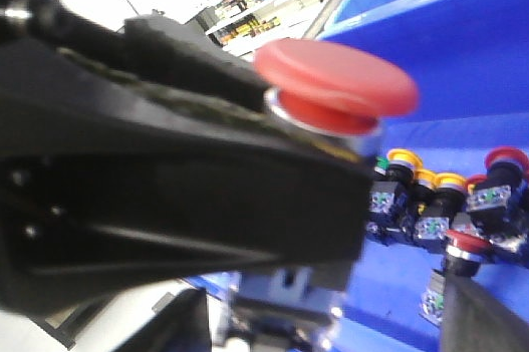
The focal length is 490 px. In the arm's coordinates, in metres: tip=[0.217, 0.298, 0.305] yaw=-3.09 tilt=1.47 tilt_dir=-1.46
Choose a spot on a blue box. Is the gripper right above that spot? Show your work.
Blue box: at (520, 53)
Where the gripper would land: (327, 318)
Offset right in the picture ≈ 0.143 m
Offset up in the picture ≈ 0.368 m
Picture right, in the arm's axes = (cos(yaw), sin(yaw)) = (cos(-3.09), sin(-3.09)) = (-0.999, -0.052)
Picture up, in the arm's axes = (-sin(yaw), cos(yaw)) = (0.052, -0.999)
Move = offset right × picture right + offset up × picture up = 0.143 × (-0.999, -0.052) + 0.368 × (0.052, -0.999) = (-0.124, -0.375) m
Goal = tip + move = (0.217, 0.298) + (-0.124, -0.375) = (0.093, -0.077) m
Distance to move = √((-0.124)² + (-0.375)²) = 0.395 m
Lined up (within 0.02 m)? 0.395 ≥ 0.02, so no
